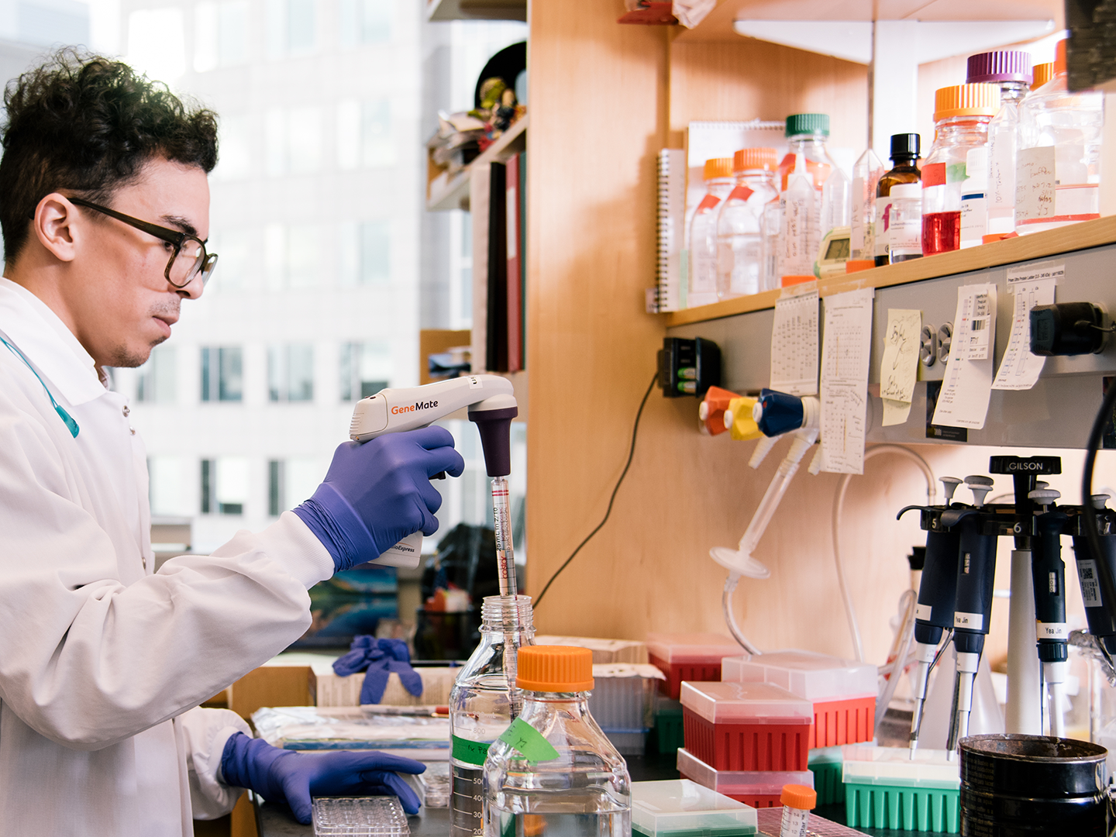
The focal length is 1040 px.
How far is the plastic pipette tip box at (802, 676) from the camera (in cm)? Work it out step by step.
Opposite edges: (722, 675), (878, 694)
True size ~ 18.7 cm
Size in pixels = sqrt((878 - 722)**2 + (694 - 675)**2) = 157 px
Depth = focal length * true size / size in pixels = 1040 * 18.7 / 157 = 123.9 cm
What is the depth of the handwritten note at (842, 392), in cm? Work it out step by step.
Opposite edges: (849, 290), (838, 472)
True size ~ 21.8 cm
Size in pixels = sqrt((849 - 838)**2 + (472 - 290)**2) = 182 px
Depth = focal length * true size / size in pixels = 1040 * 21.8 / 182 = 124.6 cm
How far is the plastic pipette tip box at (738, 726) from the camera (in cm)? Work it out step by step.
Opposite edges: (683, 725), (811, 725)
True size ~ 14.2 cm
Size in pixels = 811 - 683 = 128 px
Depth = focal length * true size / size in pixels = 1040 * 14.2 / 128 = 115.4 cm
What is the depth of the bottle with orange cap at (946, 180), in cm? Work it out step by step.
Opposite edges: (967, 84), (942, 253)
True size ~ 18.4 cm
Size in pixels = sqrt((967 - 942)**2 + (253 - 84)**2) = 171 px
Depth = focal length * true size / size in pixels = 1040 * 18.4 / 171 = 111.9 cm
